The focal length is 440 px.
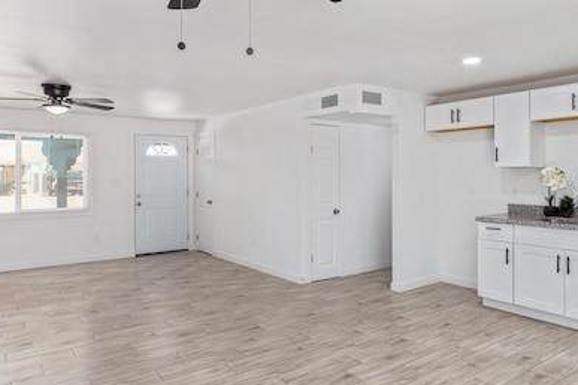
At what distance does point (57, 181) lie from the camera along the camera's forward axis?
753 cm

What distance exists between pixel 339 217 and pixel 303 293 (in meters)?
1.27

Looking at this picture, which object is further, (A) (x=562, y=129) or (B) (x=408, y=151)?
(B) (x=408, y=151)

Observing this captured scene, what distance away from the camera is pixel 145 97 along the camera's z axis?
5.96m

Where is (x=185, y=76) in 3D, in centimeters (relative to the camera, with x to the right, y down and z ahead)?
(-106, -121, 465)

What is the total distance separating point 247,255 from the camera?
23.0ft

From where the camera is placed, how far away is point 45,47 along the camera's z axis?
3597mm

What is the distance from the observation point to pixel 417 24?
2930 millimetres

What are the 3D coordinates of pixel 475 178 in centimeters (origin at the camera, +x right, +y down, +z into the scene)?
(231, -18, 531)

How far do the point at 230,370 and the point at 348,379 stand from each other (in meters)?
0.88

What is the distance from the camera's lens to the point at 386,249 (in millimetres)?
6754

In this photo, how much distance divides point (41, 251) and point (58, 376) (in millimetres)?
4575

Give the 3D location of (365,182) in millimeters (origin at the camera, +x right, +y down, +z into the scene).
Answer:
(1132, -148, 6427)

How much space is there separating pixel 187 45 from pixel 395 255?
3412 mm

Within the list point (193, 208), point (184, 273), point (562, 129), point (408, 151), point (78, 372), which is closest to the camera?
point (78, 372)

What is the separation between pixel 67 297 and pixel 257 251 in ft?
8.22

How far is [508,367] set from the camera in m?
3.24

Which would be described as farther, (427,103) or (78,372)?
(427,103)

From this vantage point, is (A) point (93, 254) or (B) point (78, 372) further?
(A) point (93, 254)

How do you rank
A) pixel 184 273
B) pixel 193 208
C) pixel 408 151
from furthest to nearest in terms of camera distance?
pixel 193 208
pixel 184 273
pixel 408 151

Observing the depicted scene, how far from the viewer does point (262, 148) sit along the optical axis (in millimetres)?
6570

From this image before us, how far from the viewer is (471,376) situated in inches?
123

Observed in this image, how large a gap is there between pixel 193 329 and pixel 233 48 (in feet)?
8.52
